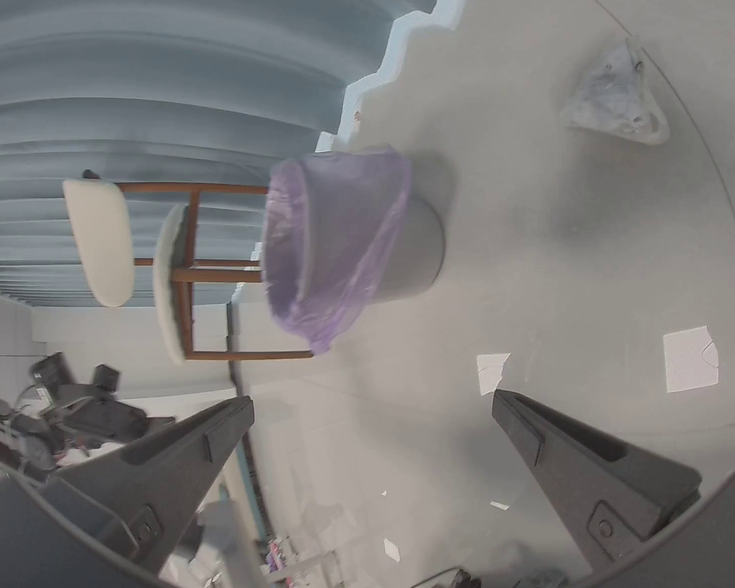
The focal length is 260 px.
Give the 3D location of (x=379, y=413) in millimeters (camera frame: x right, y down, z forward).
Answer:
(27, 275, 578)

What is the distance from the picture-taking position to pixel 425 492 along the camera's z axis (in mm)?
453

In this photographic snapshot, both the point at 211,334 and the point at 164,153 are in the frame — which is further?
the point at 211,334

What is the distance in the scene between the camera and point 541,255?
0.267 metres

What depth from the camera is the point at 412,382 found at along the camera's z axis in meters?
0.478

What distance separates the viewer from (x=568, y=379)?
24.4 centimetres

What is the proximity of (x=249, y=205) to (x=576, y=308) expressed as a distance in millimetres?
1125

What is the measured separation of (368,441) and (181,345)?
0.531m

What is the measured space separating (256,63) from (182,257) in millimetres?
496

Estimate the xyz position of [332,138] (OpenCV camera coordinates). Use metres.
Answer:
(-0.107, -0.460, 0.695)

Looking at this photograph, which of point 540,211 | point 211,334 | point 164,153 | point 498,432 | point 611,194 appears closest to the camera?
point 611,194

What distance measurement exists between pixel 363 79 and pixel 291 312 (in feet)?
2.014

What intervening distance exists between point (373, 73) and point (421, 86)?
195mm

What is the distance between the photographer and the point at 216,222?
1.123 meters

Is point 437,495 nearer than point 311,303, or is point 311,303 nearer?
point 311,303

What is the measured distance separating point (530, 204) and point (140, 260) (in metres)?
1.074

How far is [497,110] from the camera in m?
0.284

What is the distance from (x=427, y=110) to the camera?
0.390 meters

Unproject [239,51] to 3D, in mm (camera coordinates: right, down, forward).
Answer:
(-304, -547, 417)

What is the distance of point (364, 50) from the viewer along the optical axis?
430mm

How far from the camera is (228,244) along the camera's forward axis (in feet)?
4.603

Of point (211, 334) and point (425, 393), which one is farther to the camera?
point (211, 334)

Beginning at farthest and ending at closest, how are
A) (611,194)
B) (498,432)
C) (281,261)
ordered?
(281,261), (498,432), (611,194)
